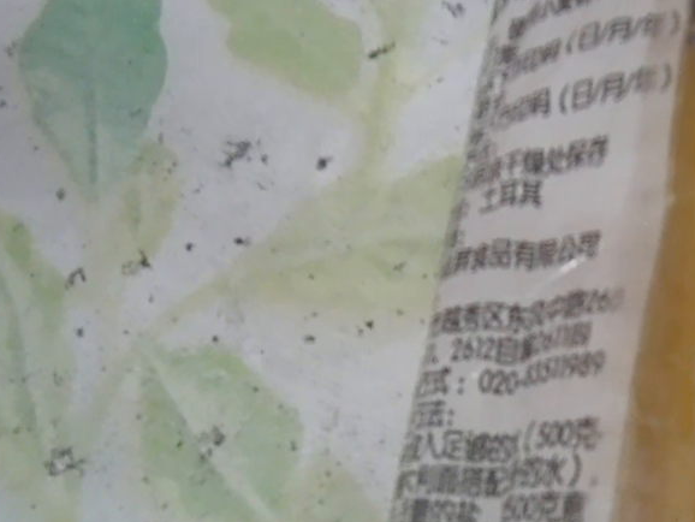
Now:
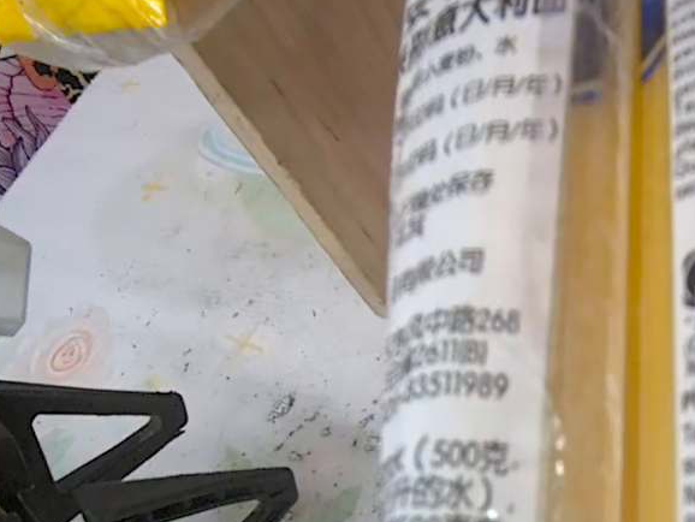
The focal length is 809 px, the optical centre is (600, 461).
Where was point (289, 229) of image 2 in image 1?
out of view
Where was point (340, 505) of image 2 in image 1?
out of view
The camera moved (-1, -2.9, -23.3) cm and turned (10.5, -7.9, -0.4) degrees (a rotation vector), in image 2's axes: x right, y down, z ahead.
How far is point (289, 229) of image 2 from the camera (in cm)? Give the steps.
In image 1: out of view, so can't triangulate
Depth: about 52.1 cm
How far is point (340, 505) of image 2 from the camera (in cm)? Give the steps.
In image 1: out of view, so can't triangulate
Depth: about 41.6 cm
